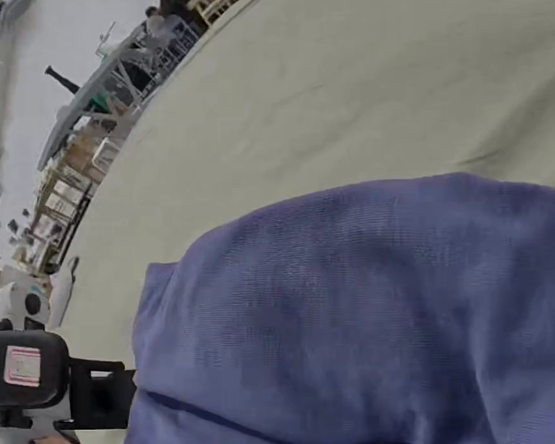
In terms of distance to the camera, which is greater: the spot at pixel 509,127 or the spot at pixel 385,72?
I think the spot at pixel 385,72.
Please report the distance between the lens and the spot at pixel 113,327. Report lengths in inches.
Approximately 14.9 inches.
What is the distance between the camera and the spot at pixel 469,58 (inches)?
Close to 7.2 inches.
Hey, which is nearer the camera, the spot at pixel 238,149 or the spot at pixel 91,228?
The spot at pixel 238,149 is nearer the lens.
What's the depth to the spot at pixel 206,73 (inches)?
Estimated at 28.5 inches.
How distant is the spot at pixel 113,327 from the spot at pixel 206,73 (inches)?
The distance is about 21.2 inches.
